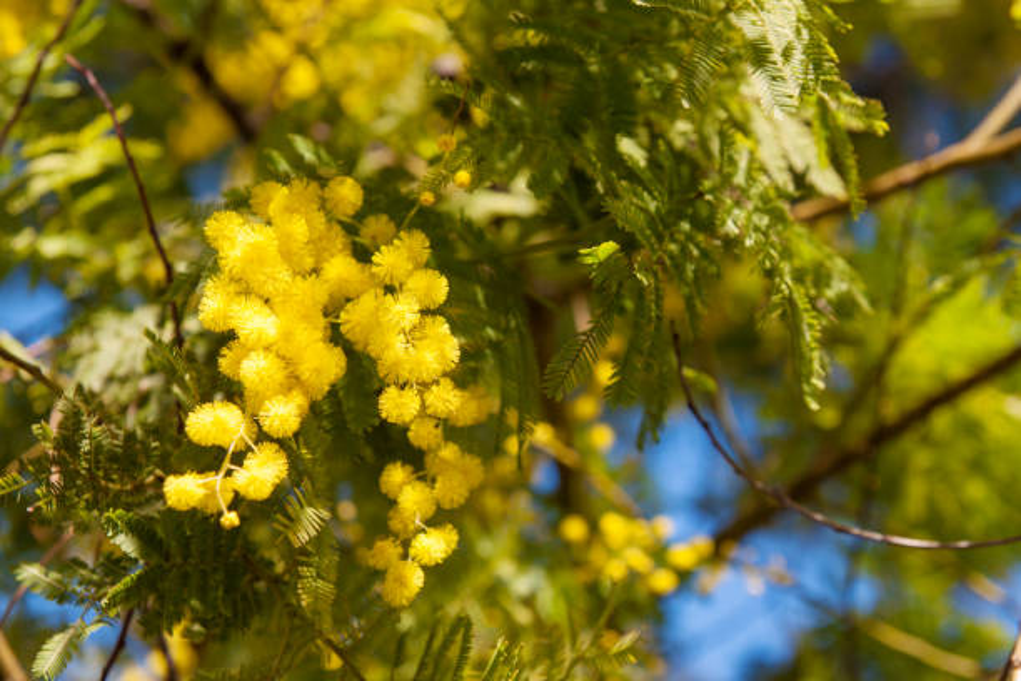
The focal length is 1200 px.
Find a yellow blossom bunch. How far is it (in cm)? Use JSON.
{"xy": [414, 401], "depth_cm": 18.2}
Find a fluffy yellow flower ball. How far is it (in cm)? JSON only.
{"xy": [217, 424], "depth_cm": 17.5}
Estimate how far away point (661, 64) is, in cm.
21.1
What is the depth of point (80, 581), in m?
0.193
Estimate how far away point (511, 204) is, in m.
0.260
